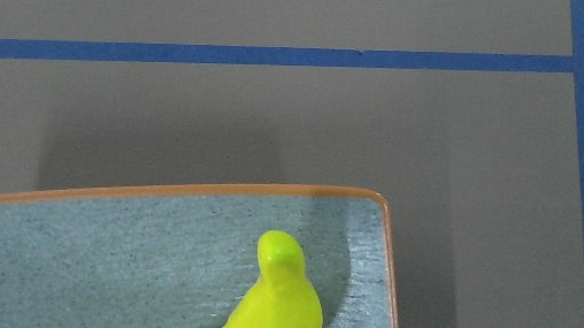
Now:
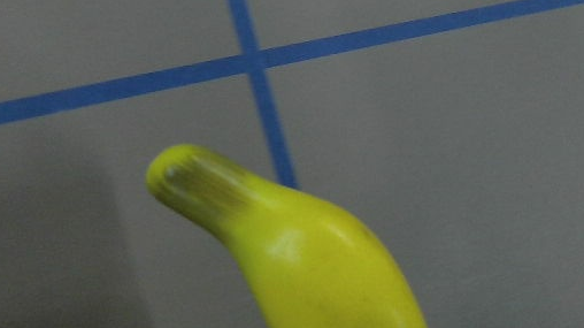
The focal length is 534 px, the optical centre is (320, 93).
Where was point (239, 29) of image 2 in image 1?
[574, 33]
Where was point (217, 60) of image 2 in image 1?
[551, 56]
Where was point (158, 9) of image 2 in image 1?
[512, 1]
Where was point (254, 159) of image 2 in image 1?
[565, 149]
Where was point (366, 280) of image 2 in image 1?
out of view
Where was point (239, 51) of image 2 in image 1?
[570, 52]
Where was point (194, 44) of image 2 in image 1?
[535, 37]
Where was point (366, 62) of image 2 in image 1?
out of view
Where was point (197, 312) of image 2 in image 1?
[494, 265]
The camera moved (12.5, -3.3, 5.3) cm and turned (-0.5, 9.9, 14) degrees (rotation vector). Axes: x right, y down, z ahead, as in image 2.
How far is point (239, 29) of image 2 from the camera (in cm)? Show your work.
Match in image 1: (574, 33)
Lens distortion: small
Without the rotation = (574, 33) rotated by (0.5, -9.9, -14) degrees = (449, -13)
Parallax in x = 449 − 239 = 210 px
Pixels from centre = 449 − 320 = 129 px
Depth = (focal length × move right − pixels from centre × move ahead) ÷ parallax = (534 × 12.5 − 129 × 5.3) ÷ 210 = (6675 − 683.7) ÷ 210 = 5991.3 ÷ 210 = 28.5 cm
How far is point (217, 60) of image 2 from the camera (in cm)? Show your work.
Match in image 1: (551, 56)
Lens distortion: small
Without the rotation = (551, 56) rotated by (0.5, -9.9, -14) degrees = (434, 12)
Parallax in x = 434 − 217 = 217 px
Pixels from centre = 434 − 320 = 114 px
Depth = (focal length × move right − pixels from centre × move ahead) ÷ parallax = (534 × 12.5 − 114 × 5.3) ÷ 217 = (6675 − 604.2) ÷ 217 = 6070.8 ÷ 217 = 28.0 cm
